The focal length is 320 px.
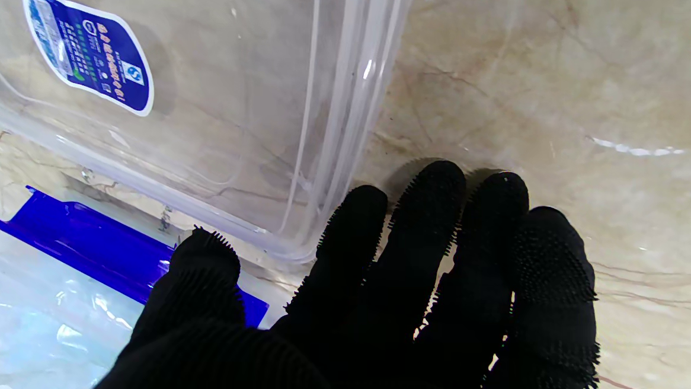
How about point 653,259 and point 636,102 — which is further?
point 653,259

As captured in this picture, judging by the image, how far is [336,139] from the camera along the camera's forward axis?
11.7 cm

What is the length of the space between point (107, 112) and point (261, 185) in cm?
8.3

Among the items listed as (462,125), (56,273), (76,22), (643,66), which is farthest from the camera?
(56,273)

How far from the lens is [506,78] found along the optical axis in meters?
0.088

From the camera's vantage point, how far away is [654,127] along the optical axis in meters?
0.082

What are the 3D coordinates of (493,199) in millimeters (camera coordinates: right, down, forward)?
(48, 2, 106)

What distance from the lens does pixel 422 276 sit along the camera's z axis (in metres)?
0.103

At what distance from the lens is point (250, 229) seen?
0.168 metres

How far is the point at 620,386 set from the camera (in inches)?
5.60

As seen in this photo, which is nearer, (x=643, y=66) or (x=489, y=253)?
(x=643, y=66)

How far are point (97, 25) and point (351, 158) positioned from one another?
0.107m

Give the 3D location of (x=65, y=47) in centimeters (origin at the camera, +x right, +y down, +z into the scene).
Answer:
(-11.5, -6.1, 13.2)

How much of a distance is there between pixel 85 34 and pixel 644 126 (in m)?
0.186

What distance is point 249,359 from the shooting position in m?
0.059

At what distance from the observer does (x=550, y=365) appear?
0.275ft

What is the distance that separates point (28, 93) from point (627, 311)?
0.946ft

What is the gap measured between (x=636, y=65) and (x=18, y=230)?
26.1 cm

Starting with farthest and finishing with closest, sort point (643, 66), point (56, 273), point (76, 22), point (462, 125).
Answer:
point (56, 273) → point (76, 22) → point (462, 125) → point (643, 66)

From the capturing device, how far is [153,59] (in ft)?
0.406

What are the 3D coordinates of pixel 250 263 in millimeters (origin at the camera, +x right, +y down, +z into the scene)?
(-56, 41, 188)

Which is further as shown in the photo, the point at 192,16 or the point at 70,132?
the point at 70,132

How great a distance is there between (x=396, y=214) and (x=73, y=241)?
6.74 inches
